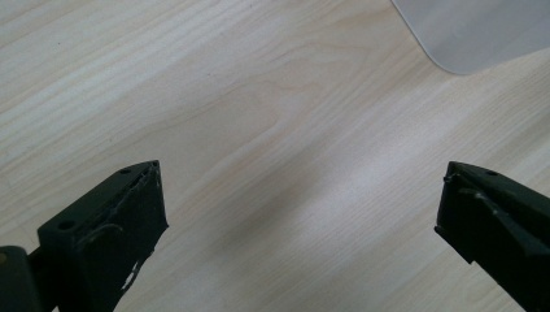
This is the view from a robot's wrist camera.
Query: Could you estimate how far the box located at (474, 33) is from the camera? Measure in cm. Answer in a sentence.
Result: From the lens, the box located at (474, 33) is about 17.8cm away.
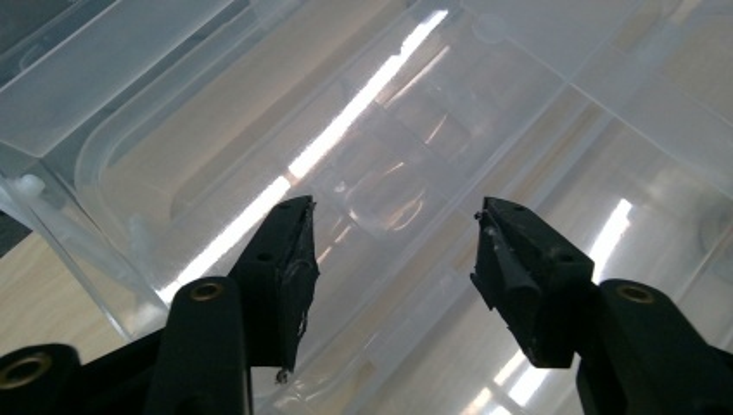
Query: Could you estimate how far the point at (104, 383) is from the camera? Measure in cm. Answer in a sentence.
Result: From the lens, the point at (104, 383) is about 6.4cm away.
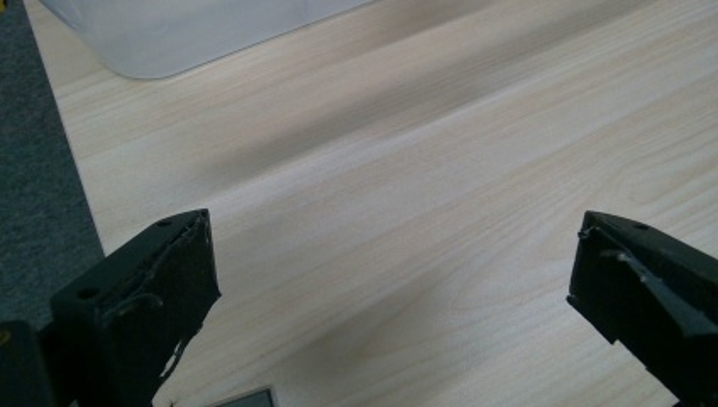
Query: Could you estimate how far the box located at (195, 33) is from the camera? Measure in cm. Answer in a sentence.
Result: From the lens, the box located at (195, 33) is about 17.0cm away.
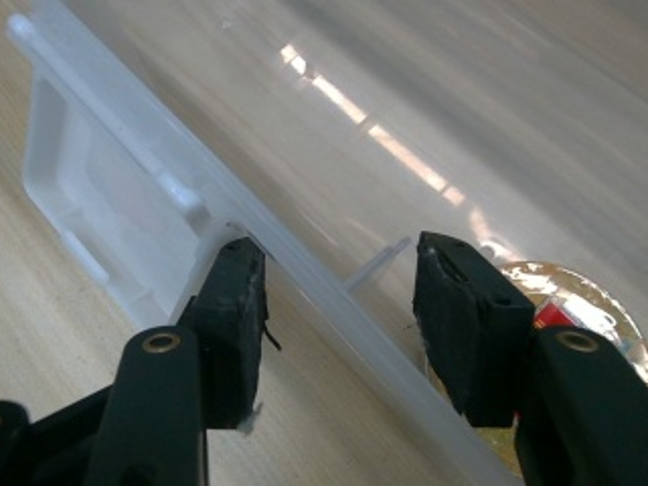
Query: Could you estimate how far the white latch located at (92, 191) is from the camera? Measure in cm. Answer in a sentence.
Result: From the lens, the white latch located at (92, 191) is about 11.6cm away.
